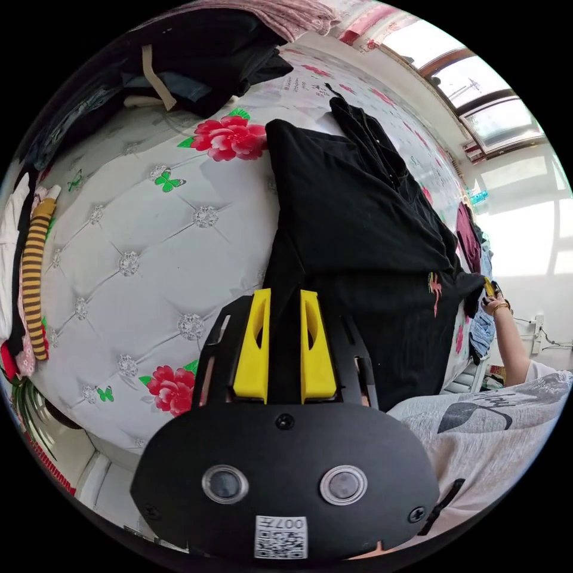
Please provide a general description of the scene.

A black garment is spread over a pale surface decorated with red flowers and green butterflies, with other clothes and fabrics placed around the edges. A person in a grey top is at the lower right, with one arm extended towards the garment. Bright windows and a white wall are visible in the background.

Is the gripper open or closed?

The gripper is open, as there is a visible gap between its two jaws.

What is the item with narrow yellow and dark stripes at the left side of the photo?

It appears to be a folded or rolled piece of striped fabric, most likely a garment.

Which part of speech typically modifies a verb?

An adverb.

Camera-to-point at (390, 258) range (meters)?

0.231 m

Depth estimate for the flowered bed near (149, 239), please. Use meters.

0.156 m

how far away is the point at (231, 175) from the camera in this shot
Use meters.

0.191 m

